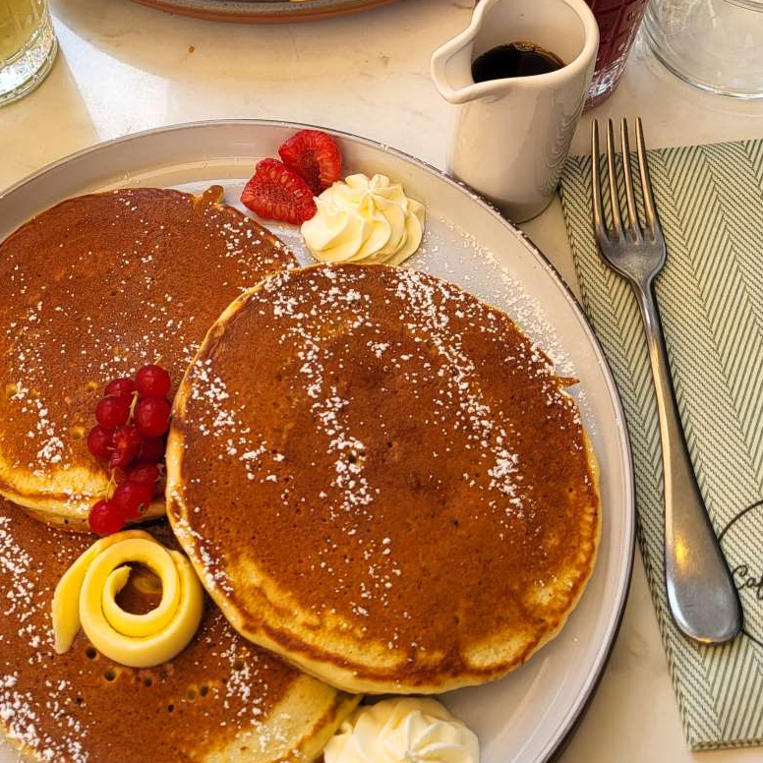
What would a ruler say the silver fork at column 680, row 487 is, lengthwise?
17.7 cm
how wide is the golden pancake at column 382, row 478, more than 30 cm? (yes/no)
no
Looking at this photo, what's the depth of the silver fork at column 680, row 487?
56.2 cm
